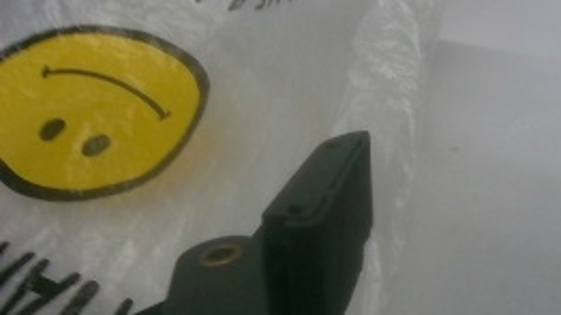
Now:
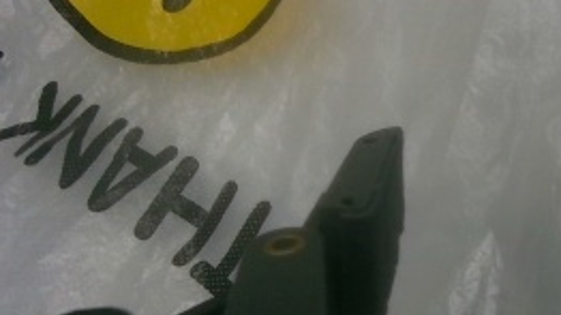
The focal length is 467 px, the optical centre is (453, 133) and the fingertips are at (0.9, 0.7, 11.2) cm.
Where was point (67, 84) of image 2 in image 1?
out of view
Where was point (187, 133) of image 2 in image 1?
[91, 260]
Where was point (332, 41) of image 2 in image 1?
[225, 175]
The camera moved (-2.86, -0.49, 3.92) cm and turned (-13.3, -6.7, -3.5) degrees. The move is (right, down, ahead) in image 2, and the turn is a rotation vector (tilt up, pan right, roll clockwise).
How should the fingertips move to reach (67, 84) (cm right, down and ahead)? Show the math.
In image 1: out of view, so can't triangulate
Depth by eye ≈ 18.3 cm
Right of the camera ≈ -15.3 cm
Down from the camera ≈ -1.9 cm
Offset = (right, down, depth) - fingertips = (-15.3, -1.9, 18.3) - (0.9, 0.7, 11.2) = (-16.2, -2.6, 7.1) cm
Is that point where the fingertips would close? no
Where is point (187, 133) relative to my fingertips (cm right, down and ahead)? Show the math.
In image 1: (91, 260)
Lens distortion: small, but the point shifts too little to triangulate reliably
Depth by eye ≈ 16.9 cm
Right of the camera = (x - centre x) · depth / focal length = (187 - 453) · 16.9 / 467 = -9.6 cm
Down from the camera = (y - centre y) · depth / focal length = (133 - 133) · 16.9 / 467 = 0.0 cm
Offset = (right, down, depth) - fingertips = (-9.6, 0.0, 16.9) - (0.9, 0.7, 11.2) = (-10.5, -0.7, 5.7) cm
Is that point where the fingertips would close? no
